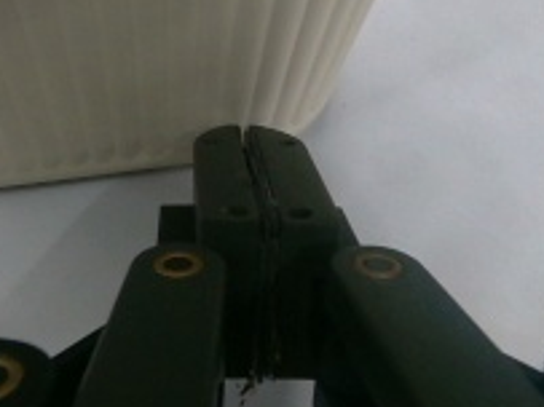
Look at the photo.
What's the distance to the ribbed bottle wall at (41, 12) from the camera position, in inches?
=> The ribbed bottle wall at (41, 12) sits 2.8 in from the camera.
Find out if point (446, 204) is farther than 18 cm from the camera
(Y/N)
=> N
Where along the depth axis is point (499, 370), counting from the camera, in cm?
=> Seen from the camera, point (499, 370) lies at a depth of 5.9 cm.
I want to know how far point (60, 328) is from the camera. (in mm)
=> The distance between the lens and point (60, 328) is 101 mm.
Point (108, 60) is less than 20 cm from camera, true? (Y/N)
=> Y
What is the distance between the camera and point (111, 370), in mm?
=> Seen from the camera, point (111, 370) lies at a depth of 54 mm.
